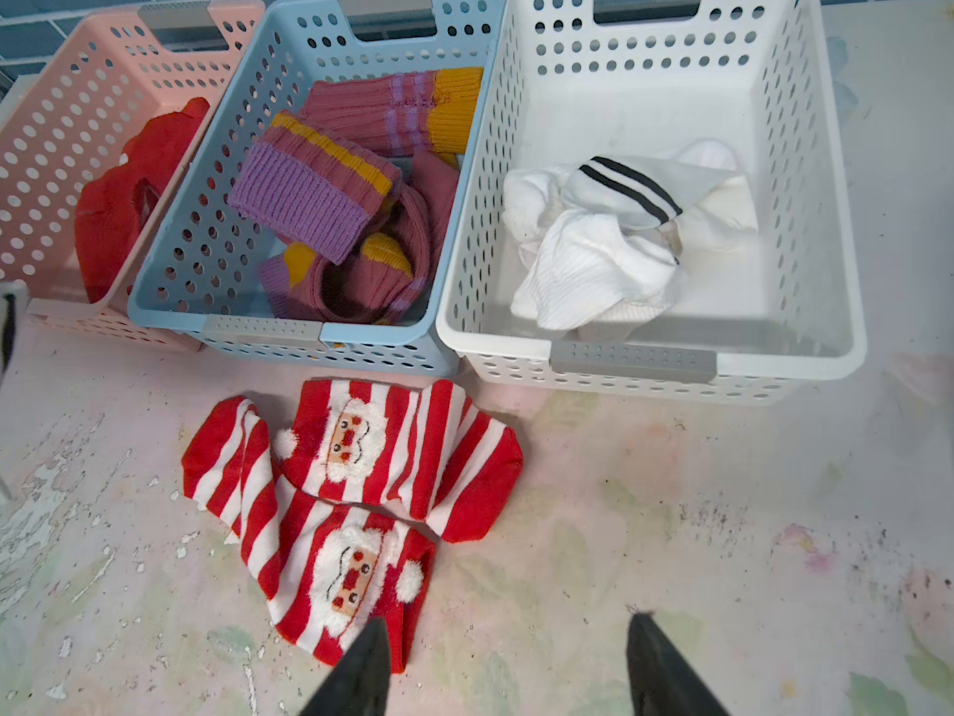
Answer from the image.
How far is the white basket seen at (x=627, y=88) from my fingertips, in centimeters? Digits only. 43.0
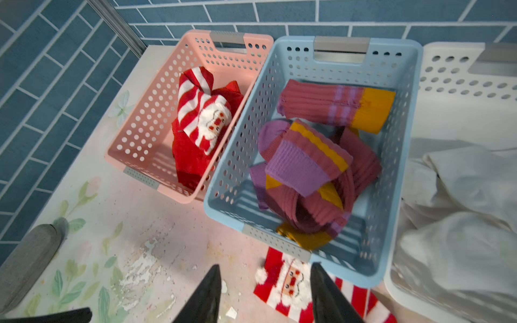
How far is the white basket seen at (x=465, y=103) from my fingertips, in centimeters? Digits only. 39.2
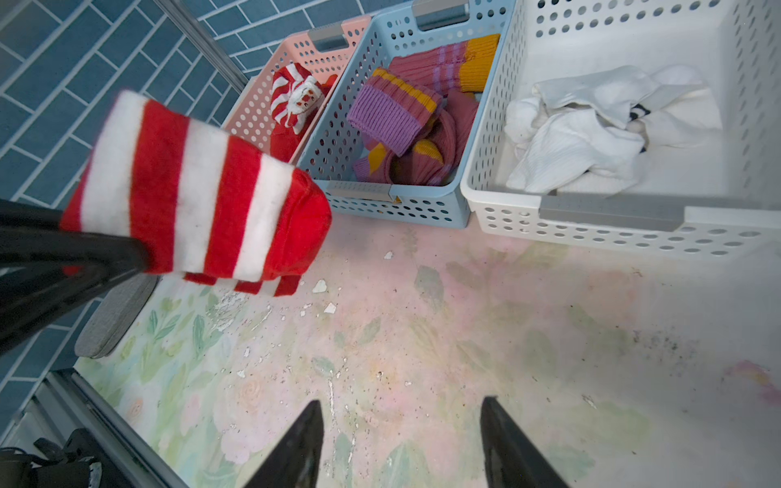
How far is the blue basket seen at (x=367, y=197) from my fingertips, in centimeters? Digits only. 21.7
